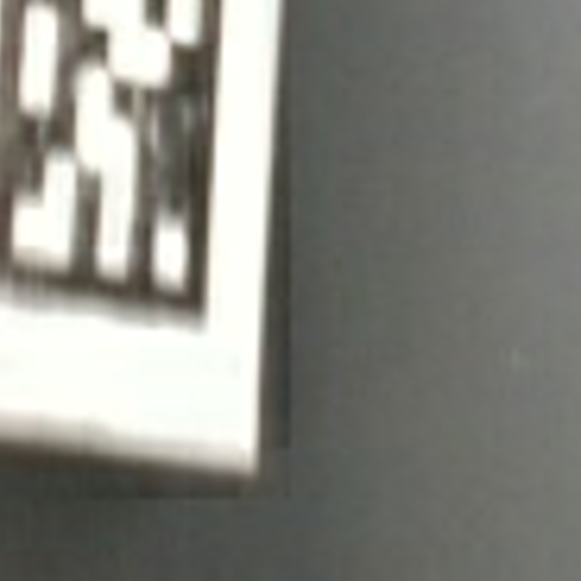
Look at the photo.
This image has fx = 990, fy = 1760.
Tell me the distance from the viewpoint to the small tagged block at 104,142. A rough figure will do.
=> 9cm
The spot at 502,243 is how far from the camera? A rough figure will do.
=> 13cm
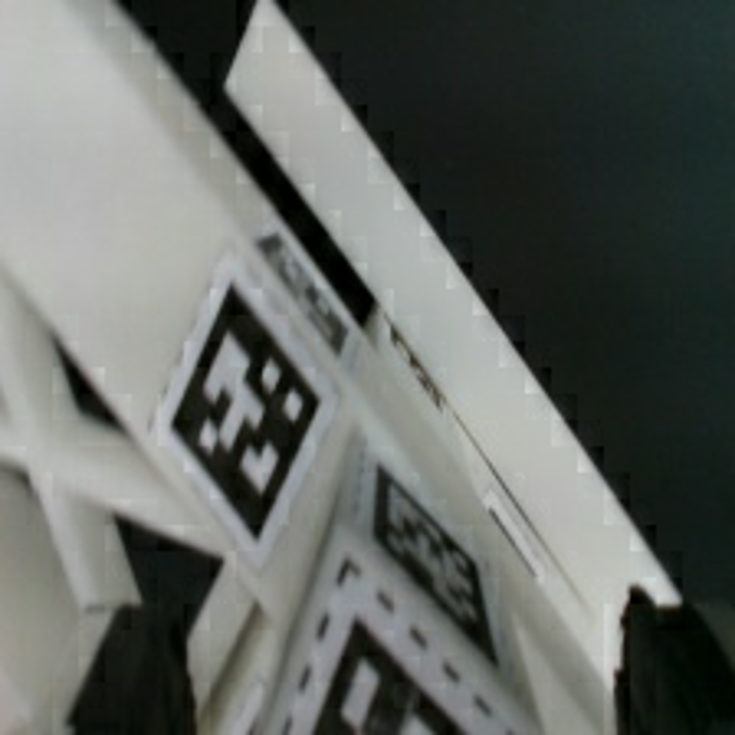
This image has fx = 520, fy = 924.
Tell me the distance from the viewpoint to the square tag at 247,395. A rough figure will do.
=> 10cm
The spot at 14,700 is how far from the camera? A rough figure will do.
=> 11cm
